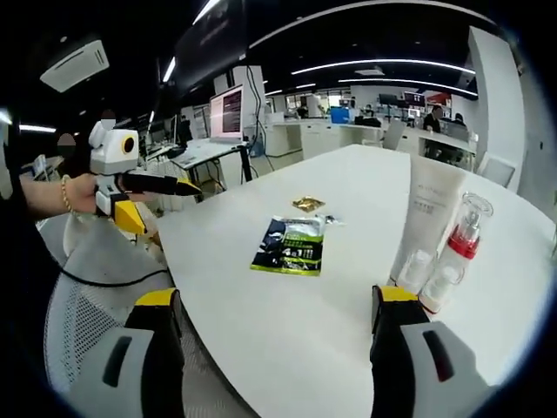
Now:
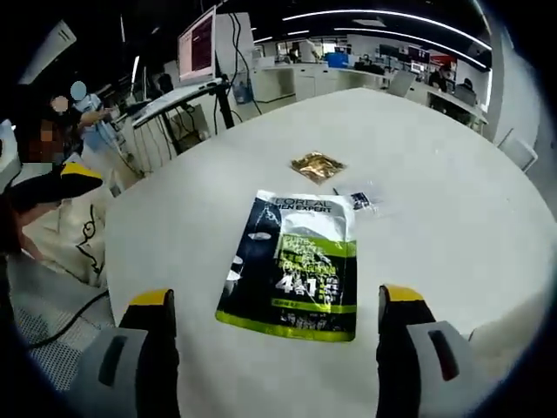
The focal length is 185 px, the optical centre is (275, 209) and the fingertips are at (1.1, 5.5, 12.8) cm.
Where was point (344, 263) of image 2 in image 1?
[317, 244]
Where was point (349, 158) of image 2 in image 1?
[328, 198]
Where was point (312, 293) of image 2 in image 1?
[299, 255]
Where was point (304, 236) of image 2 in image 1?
[297, 234]
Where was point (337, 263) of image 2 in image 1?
[313, 244]
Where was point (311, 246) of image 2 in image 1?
[300, 238]
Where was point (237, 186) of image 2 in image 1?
[260, 214]
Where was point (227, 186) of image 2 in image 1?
[254, 214]
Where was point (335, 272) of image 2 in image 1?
[312, 247]
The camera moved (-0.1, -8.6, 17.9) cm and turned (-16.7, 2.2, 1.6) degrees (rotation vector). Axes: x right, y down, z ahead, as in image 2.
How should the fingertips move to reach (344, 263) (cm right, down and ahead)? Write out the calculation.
Same point in image 1: (317, 244)
Lens distortion: small
Without the rotation = (317, 244) rotated by (16.7, -2.2, -1.6) degrees = (309, 188)
Disparity in y = 188 − 263 = -75 px
Pixels from centre = 188 − 209 = -21 px
Depth = (focal length × move down − pixels from centre × move ahead) ÷ disparity = (185 × (-8.6) − (-21) × 17.9) ÷ (-75) = (-1591 − (-375.9)) ÷ (-75) = -1215.1 ÷ (-75) = 16.2 cm
Right of the camera ≈ 6.5 cm
Down from the camera ≈ 5.1 cm
Offset = (right, down, depth) − fingertips = (6.5, 5.1, 16.2) − (1.1, 5.5, 12.8) = (5.4, -0.4, 3.4) cm
Between the fingers? no
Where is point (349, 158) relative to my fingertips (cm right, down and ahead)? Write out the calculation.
Same point in image 1: (328, 198)
Lens distortion: too large to triangulate
Depth by eye ≈ 27.5 cm
Right of the camera ≈ 11.9 cm
Down from the camera ≈ -8.2 cm
Offset = (right, down, depth) − fingertips = (11.9, -8.2, 27.5) − (1.1, 5.5, 12.8) = (10.8, -13.7, 14.7) cm
Between the fingers? no
